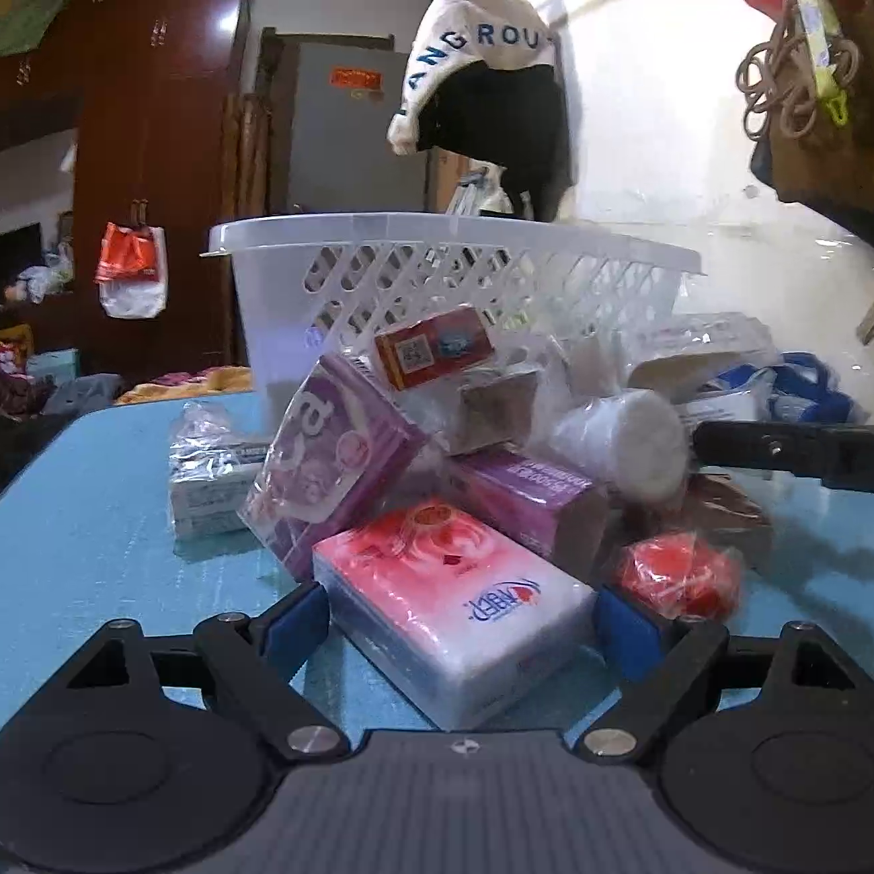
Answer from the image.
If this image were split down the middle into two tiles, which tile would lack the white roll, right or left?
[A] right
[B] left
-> [B]
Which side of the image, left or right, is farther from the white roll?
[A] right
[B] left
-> [B]
